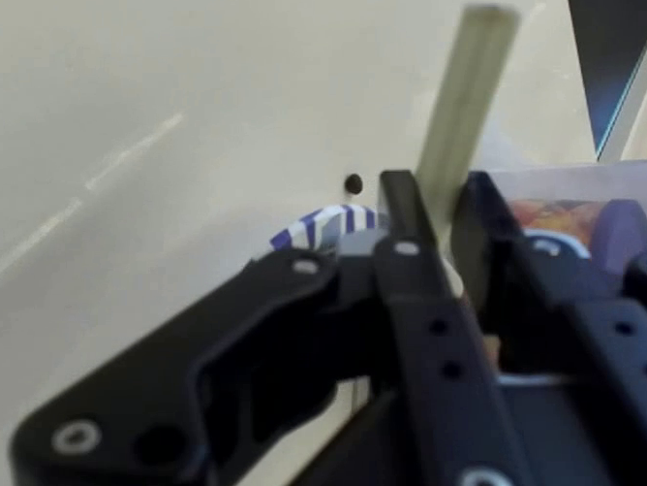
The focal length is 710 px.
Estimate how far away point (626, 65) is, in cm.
71.4
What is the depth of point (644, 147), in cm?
65.7
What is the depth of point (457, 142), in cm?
15.7
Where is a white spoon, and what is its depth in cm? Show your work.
Pixel: (468, 94)
Edges: (432, 110), (483, 128)
Size in pixels = sqrt((483 - 432)^2 + (128 - 110)^2) = 54 px
Actual size ≈ 1.2 cm
Depth = focal length * actual size / size in pixels = 710 * 1.2 / 54 = 15.8 cm
